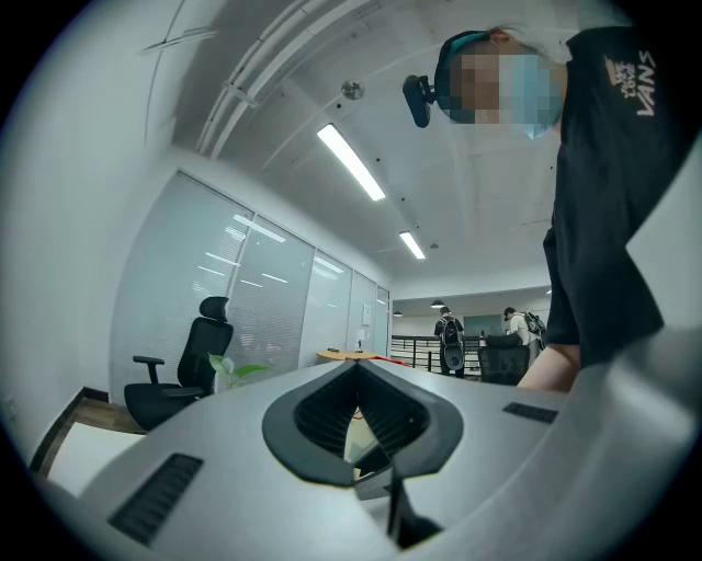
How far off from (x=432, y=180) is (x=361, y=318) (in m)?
3.129

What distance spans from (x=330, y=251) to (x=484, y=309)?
6583 mm

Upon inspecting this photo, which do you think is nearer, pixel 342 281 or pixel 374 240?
pixel 342 281

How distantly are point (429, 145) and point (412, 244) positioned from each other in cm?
184.1

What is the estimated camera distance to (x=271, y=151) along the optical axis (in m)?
2.118

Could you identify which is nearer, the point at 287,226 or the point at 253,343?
the point at 253,343

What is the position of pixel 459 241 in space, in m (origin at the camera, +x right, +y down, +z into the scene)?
(3.038, -1.044, 4.192)

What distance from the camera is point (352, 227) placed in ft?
12.321

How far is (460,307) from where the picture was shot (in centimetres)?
585.5

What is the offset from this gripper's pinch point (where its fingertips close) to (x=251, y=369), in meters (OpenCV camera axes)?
(-0.206, 0.128, 0.163)

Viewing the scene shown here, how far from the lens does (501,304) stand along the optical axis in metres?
5.137

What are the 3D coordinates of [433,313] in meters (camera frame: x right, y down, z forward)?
(3.075, 1.357, 5.815)

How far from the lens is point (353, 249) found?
3.684m

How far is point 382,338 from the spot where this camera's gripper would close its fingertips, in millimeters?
4457

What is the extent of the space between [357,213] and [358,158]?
1952mm

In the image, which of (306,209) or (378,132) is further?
(306,209)

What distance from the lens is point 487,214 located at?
306.4 centimetres

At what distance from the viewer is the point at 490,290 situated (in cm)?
392.2

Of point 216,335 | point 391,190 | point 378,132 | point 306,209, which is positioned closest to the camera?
point 216,335

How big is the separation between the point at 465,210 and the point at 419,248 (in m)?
1.442

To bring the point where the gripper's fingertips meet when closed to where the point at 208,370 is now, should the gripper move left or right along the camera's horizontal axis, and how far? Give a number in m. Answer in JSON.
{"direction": "left", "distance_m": 0.924}

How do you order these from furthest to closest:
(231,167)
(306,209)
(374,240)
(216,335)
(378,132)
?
(374,240) > (306,209) > (378,132) > (231,167) > (216,335)

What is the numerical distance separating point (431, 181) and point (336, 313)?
304.1 centimetres

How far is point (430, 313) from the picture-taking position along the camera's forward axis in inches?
230.92

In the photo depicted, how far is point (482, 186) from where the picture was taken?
8.133 ft

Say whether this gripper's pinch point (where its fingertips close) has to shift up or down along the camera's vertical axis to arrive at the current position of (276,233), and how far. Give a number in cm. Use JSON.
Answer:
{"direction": "up", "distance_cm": 67.6}

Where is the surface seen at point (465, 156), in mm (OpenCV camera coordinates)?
(1857, -2008, 2033)
